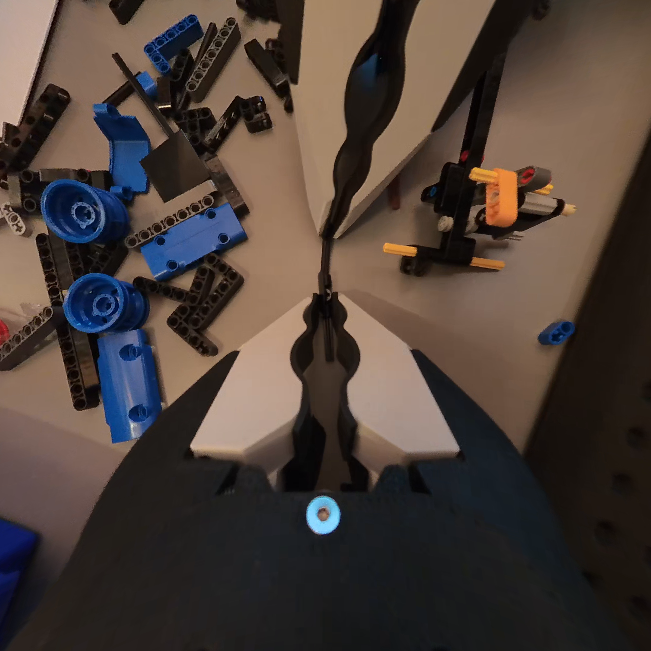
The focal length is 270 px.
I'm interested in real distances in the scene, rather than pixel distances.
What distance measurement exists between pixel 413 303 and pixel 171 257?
0.452ft

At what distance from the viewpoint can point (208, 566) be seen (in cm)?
4.3

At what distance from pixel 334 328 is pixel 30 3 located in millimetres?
290

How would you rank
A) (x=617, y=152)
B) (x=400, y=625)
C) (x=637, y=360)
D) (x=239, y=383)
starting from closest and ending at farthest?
(x=400, y=625)
(x=239, y=383)
(x=637, y=360)
(x=617, y=152)

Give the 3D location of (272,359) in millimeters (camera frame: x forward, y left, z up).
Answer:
(90, 18, -11)

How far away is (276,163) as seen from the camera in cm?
16.5

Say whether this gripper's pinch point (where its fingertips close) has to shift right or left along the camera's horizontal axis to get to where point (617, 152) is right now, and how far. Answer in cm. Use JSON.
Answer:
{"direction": "right", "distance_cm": 17.0}

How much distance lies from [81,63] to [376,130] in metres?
0.21

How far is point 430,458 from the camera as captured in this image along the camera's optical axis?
0.206 ft

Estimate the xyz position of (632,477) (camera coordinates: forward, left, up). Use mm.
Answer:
(121, -136, -68)

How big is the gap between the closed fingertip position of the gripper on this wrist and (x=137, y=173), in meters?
0.14

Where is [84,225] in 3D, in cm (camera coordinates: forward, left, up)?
(14.6, 12.9, 5.3)

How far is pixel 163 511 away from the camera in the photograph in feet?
0.17

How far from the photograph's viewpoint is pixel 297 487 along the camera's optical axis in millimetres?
144

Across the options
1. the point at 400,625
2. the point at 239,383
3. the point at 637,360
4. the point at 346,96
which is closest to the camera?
the point at 400,625

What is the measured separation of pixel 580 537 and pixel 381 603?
141 mm

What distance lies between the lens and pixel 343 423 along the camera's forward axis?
0.07 meters

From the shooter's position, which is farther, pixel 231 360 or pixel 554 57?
pixel 554 57

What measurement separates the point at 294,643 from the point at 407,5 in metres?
0.16

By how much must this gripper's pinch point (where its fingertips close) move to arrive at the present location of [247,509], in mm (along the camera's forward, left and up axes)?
(-102, 14, -49)

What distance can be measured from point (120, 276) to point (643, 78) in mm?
332

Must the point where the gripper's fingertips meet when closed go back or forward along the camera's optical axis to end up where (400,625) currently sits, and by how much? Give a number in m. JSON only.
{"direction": "back", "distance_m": 0.114}

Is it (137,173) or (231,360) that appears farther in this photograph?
(137,173)

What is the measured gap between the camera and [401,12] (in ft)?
0.31

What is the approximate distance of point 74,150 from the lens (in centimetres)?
16.9

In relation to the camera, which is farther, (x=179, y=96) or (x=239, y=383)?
(x=179, y=96)

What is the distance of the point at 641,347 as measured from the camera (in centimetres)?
12.8
